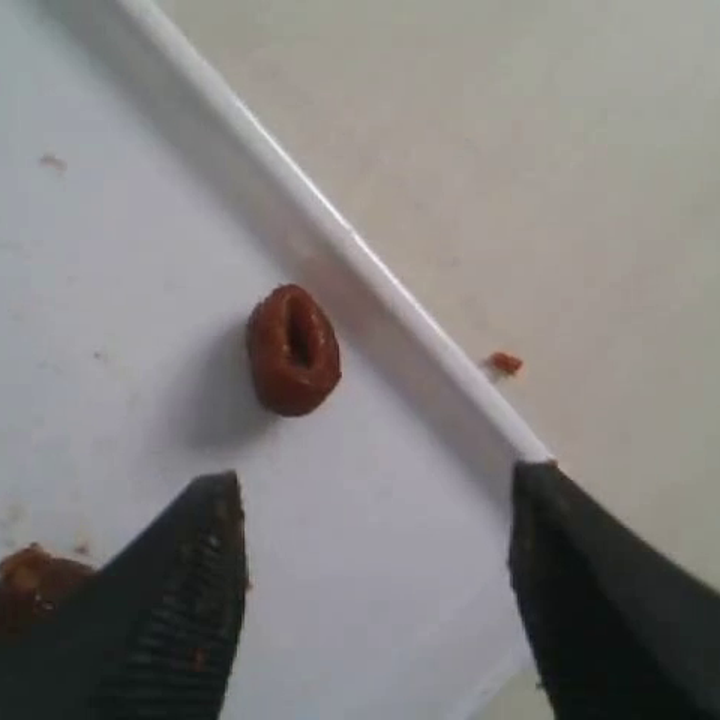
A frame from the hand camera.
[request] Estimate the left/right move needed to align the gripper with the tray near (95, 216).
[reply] It's 6.7 cm to the left.
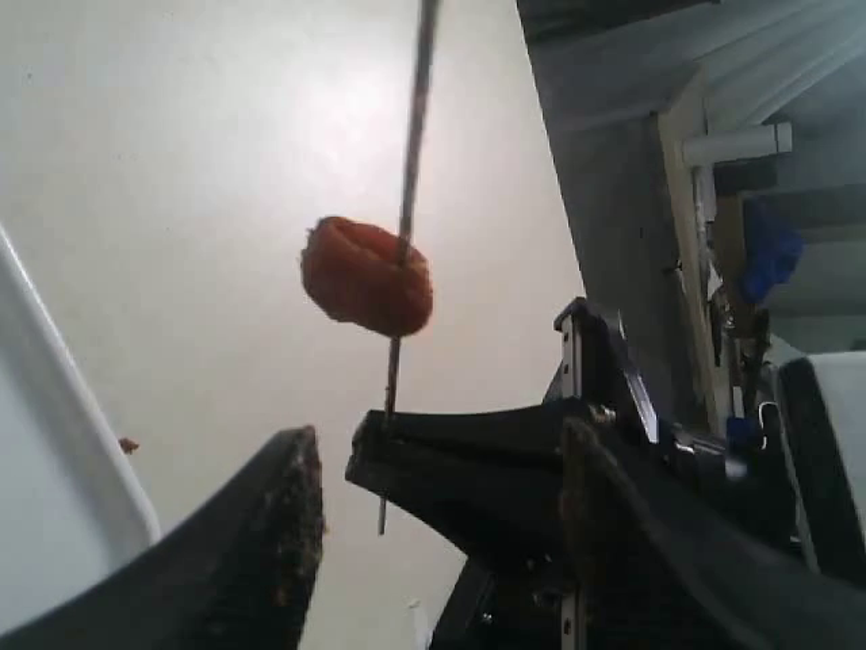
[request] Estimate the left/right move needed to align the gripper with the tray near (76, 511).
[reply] It's 15.1 cm to the left.
